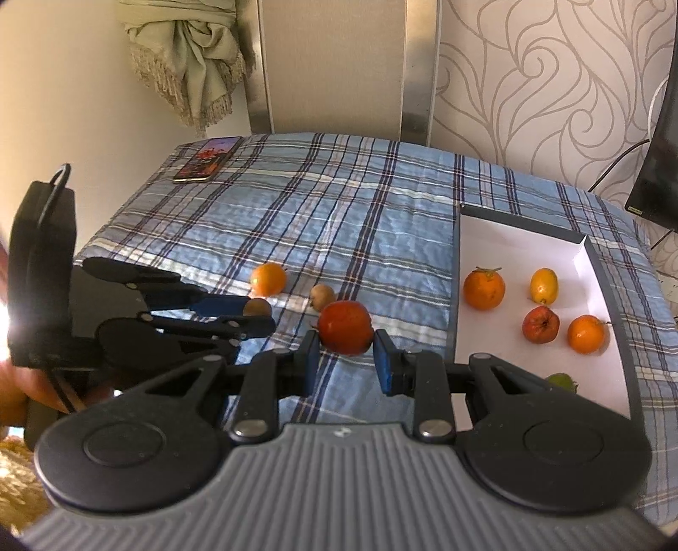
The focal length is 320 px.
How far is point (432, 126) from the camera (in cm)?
58.0
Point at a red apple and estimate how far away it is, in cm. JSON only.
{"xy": [345, 327], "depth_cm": 13.4}
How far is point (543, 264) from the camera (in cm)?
30.7
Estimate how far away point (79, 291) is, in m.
0.137
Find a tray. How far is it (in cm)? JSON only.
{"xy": [456, 271], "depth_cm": 26.6}
